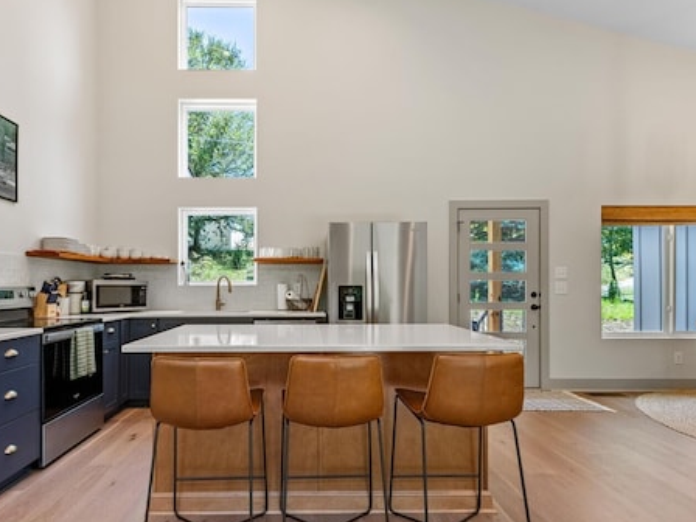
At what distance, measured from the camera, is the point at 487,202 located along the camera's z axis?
543cm

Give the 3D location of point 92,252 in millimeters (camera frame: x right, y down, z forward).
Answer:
(-2514, -82, 4313)

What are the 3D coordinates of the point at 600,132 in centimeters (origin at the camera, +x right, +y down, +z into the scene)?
(278, -141, 557)

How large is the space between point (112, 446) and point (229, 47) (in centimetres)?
439

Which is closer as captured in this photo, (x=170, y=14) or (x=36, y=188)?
(x=36, y=188)

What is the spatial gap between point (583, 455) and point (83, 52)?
583 cm

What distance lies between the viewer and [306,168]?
5238 mm

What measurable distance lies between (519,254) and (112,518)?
474 cm

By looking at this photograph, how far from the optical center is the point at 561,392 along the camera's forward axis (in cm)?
518

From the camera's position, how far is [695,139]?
5623 mm

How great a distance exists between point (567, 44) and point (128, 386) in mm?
5960

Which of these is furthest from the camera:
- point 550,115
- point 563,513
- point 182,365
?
point 550,115

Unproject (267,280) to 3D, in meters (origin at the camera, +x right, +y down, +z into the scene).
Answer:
(-0.92, 0.23, 5.15)

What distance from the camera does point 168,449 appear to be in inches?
87.8

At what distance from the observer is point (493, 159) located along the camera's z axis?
5468mm

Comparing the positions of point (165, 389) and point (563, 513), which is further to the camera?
point (563, 513)

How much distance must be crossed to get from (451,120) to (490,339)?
12.1 ft

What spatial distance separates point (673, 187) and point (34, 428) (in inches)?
257

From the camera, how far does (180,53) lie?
5.23 metres

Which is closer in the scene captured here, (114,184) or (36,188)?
(36,188)

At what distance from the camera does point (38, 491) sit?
2.41 m

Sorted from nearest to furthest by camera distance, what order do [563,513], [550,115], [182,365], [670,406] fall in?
[182,365] → [563,513] → [670,406] → [550,115]

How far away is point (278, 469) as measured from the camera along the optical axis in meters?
2.30
